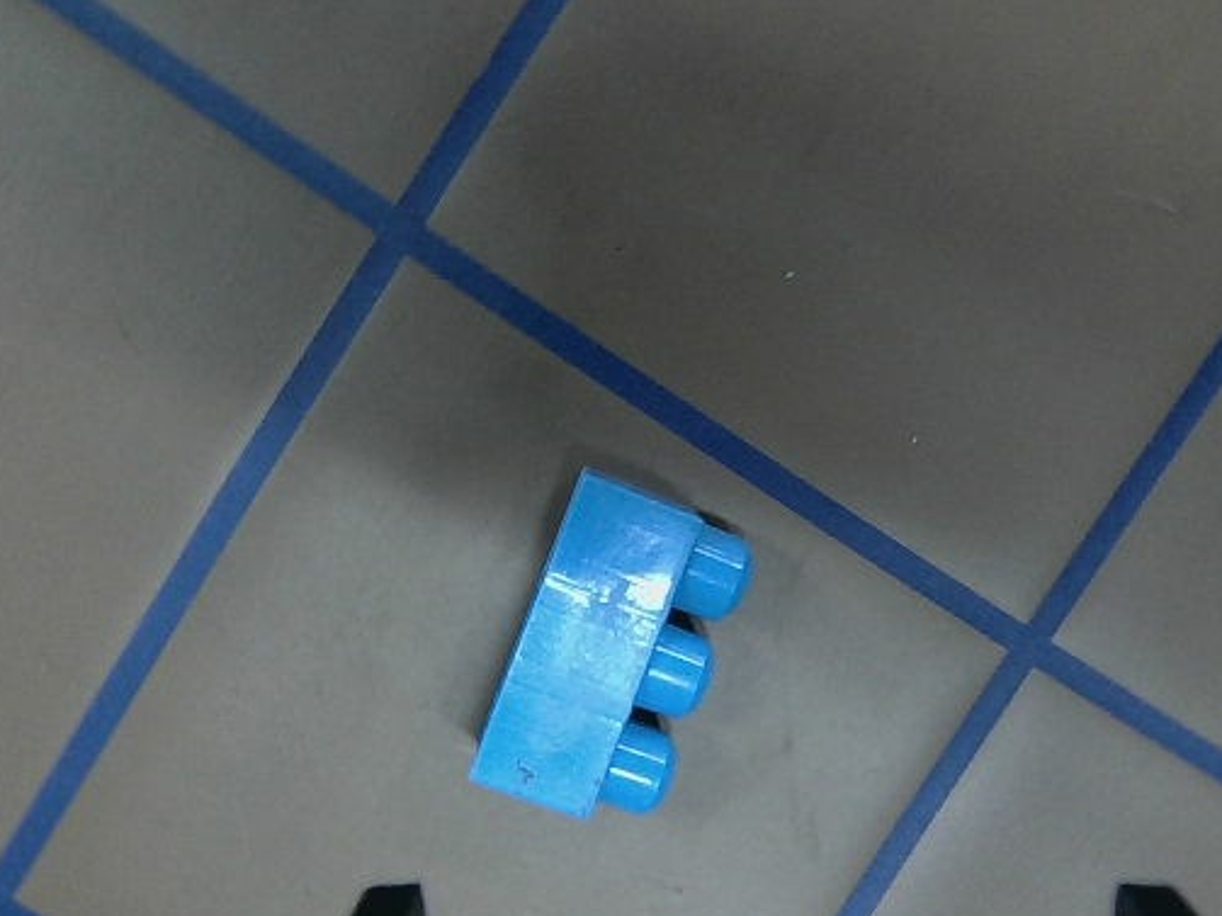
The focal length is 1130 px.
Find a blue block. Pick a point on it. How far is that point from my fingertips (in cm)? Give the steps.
Where the fingertips would meet: at (776, 909), depth ≈ 16.0 cm
Blue block: at (603, 652), depth ≈ 32.1 cm
Ahead = object depth − fingertip depth = 32.1 − 16.0 = 16.1 cm
Right of the fingertips ≈ -3.7 cm
Down from the fingertips ≈ -1.5 cm
Total distance = √(ahead² + right² + down²) = √(16.1² + (-3.7)² + (-1.5)²) = 16.6 cm
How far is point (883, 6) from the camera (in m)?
0.344
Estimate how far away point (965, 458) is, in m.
0.355
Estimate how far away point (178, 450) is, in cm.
34.2
